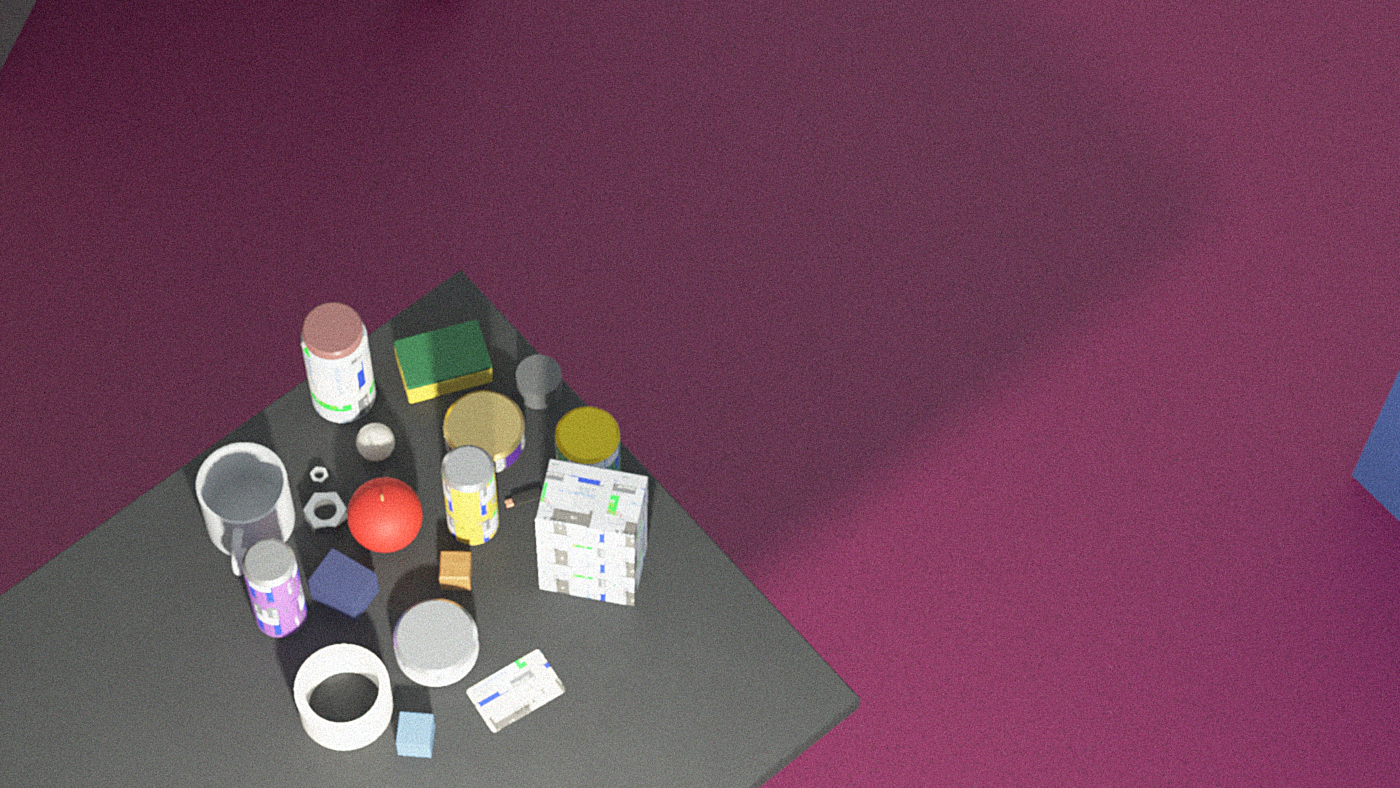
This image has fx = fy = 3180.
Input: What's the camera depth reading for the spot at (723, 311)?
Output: About 445 centimeters
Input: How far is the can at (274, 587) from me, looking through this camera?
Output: About 314 centimeters
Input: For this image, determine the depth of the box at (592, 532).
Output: About 314 centimeters
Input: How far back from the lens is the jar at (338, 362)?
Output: About 325 centimeters
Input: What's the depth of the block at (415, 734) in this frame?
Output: About 317 centimeters
